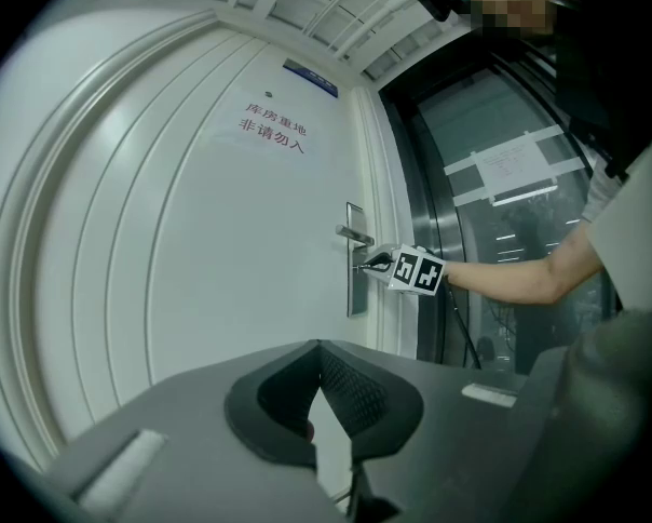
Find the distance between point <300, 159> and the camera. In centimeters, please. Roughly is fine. approximately 38 cm
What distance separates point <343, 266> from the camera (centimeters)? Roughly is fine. approximately 43 cm
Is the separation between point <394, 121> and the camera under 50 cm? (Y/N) N
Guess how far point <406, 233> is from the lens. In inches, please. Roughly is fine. approximately 24 in
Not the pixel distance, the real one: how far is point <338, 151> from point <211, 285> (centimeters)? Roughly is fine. approximately 53 cm
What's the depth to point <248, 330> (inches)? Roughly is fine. approximately 11 in
